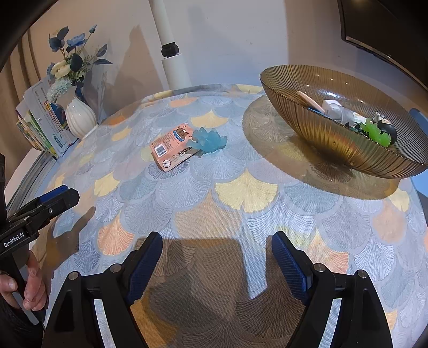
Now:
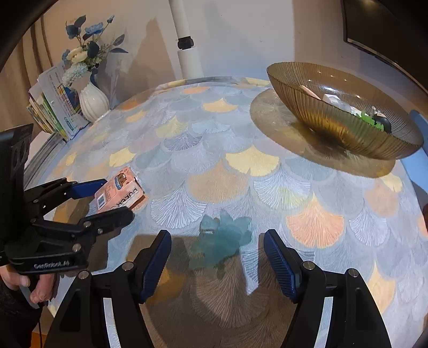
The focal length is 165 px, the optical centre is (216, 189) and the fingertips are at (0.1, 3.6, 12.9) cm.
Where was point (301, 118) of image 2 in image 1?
[300, 133]
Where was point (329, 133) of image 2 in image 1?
[332, 151]
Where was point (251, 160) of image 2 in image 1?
[245, 190]
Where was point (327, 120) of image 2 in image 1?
[329, 138]
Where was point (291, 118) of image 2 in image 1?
[289, 131]
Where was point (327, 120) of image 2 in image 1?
[329, 137]
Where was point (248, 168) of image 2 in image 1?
[242, 201]
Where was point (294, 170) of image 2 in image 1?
[295, 201]
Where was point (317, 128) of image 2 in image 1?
[319, 145]
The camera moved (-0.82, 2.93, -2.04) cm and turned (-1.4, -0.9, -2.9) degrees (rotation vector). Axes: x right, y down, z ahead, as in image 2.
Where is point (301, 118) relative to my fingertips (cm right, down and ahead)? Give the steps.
Match in image 1: (300, 133)
Lens distortion: too large to triangulate
Depth ≈ 16.1 cm
Right of the camera ≈ 9.9 cm
Down from the camera ≈ -8.2 cm
From the fingertips = (right, down, depth) − fingertips = (9.9, -8.2, 16.1) − (0.1, 3.6, 12.9) = (9.8, -11.8, 3.2) cm
Would the fingertips close on that exact spot? no
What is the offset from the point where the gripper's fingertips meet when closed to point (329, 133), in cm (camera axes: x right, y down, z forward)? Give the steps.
Match in image 1: (332, 151)
Lens distortion: too large to triangulate
Depth ≈ 13.8 cm
Right of the camera ≈ 12.0 cm
Down from the camera ≈ -5.9 cm
From the fingertips = (right, down, depth) − fingertips = (12.0, -5.9, 13.8) − (0.1, 3.6, 12.9) = (11.9, -9.5, 0.9) cm
Would the fingertips close on that exact spot? no
